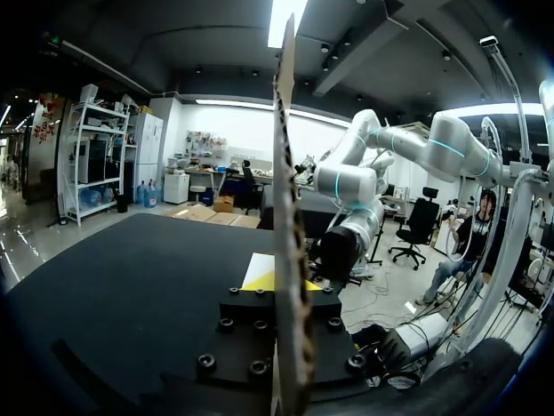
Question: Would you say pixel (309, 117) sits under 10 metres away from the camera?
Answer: Yep

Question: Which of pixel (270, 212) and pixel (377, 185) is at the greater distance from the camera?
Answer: Pixel (377, 185)

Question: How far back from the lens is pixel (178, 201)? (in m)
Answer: Approximately 3.55 metres

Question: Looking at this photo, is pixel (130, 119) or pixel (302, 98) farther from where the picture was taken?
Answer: Pixel (302, 98)

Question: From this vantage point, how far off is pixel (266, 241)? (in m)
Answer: Approximately 0.63 metres

